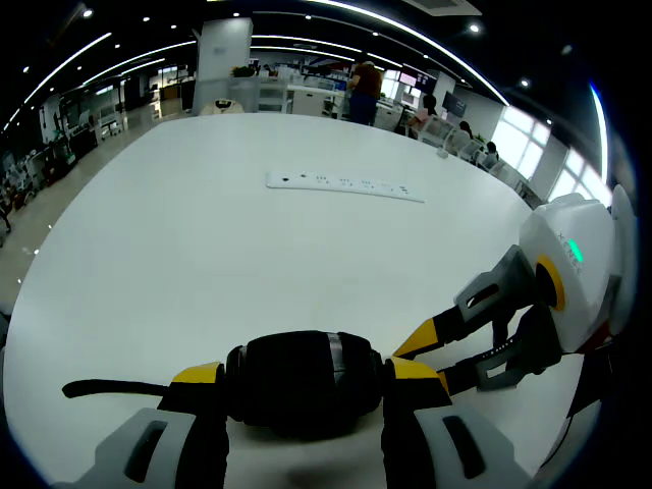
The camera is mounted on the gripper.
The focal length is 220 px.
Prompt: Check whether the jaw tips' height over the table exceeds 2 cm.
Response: Yes

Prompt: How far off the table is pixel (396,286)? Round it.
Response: 0 cm

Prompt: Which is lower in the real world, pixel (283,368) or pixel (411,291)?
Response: Pixel (411,291)

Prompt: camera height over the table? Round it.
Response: 17 cm

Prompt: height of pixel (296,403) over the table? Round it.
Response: 8 cm

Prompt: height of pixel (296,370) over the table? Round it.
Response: 9 cm

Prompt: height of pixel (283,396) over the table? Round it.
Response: 8 cm

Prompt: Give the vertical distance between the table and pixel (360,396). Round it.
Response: 8 cm

